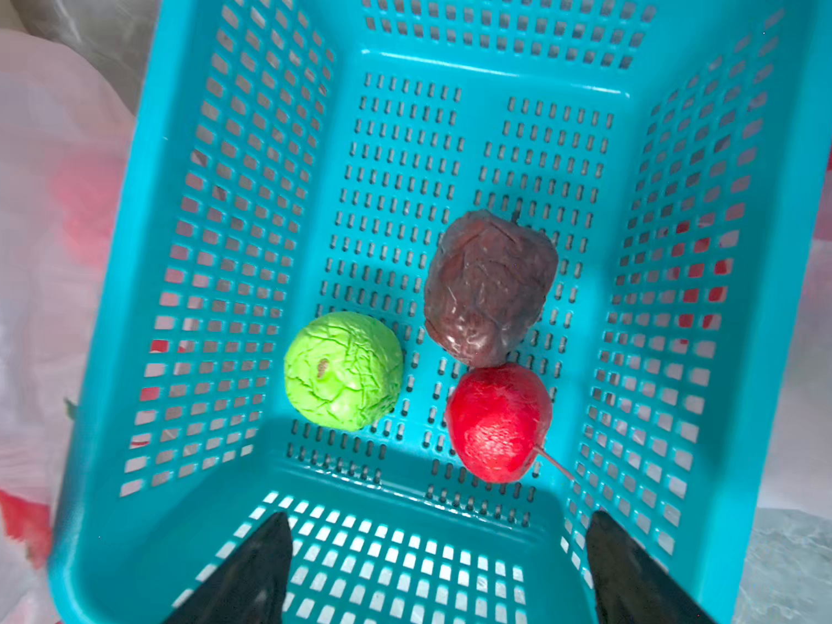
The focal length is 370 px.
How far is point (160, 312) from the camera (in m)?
0.170
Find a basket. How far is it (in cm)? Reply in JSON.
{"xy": [334, 124], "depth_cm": 25.4}
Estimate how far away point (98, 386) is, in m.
0.157
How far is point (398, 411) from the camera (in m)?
0.246
